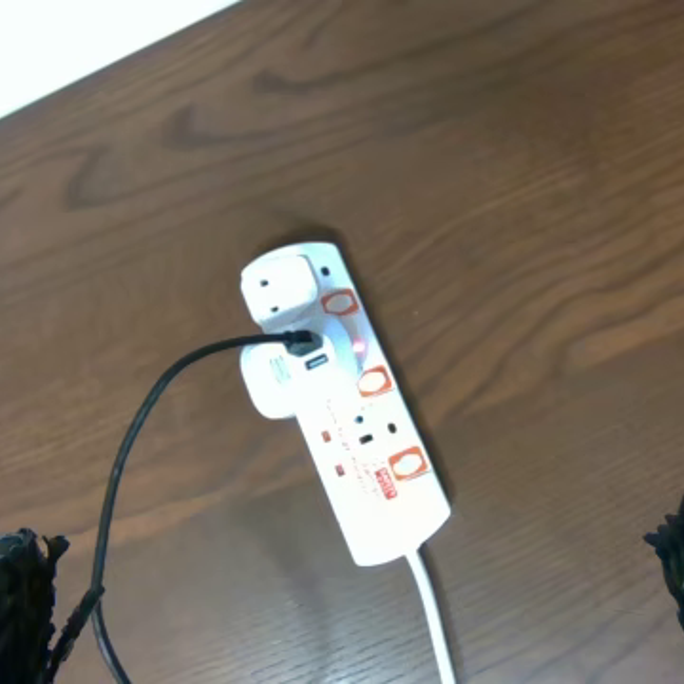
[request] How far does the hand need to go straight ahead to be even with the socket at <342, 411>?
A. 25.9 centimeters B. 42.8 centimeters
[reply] A
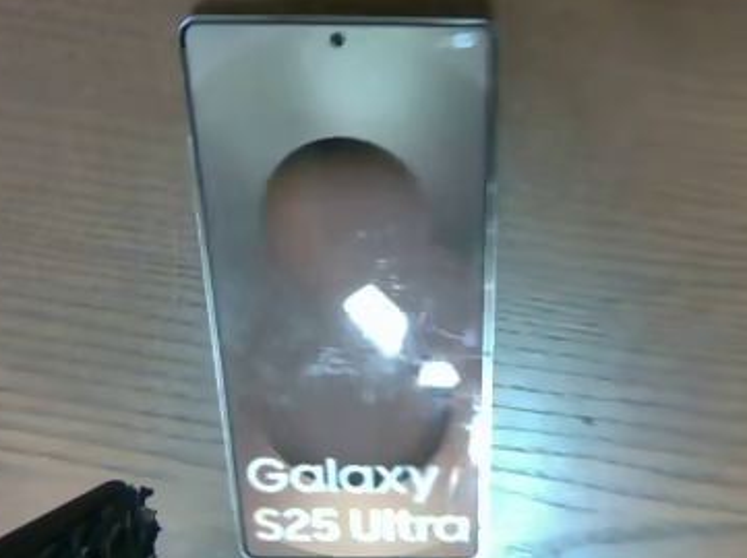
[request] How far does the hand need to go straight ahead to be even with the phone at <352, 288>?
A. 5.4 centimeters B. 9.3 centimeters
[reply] B
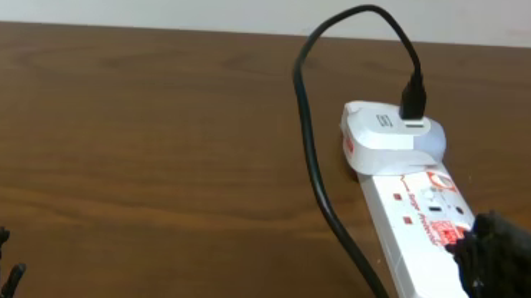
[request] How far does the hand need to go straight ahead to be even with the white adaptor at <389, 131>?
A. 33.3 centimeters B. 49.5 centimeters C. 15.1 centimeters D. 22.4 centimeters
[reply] D
